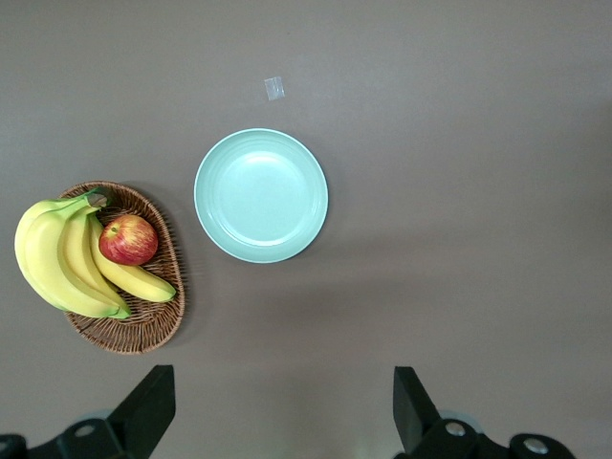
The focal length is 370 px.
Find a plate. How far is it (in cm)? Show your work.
Location: (260, 190)
Opposite edges: (261, 128), (261, 262)
Apparent size = 262 - 128 = 134 px
Physical size ~ 19.7 cm
Depth = focal length * physical size / apparent size = 370 * 19.7 / 134 = 54.4 cm
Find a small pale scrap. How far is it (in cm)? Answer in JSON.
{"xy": [274, 90], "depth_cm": 53.5}
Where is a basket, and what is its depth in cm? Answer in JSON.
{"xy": [154, 322], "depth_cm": 60.7}
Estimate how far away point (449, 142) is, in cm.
53.6
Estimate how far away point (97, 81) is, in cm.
54.6
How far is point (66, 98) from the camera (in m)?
0.553
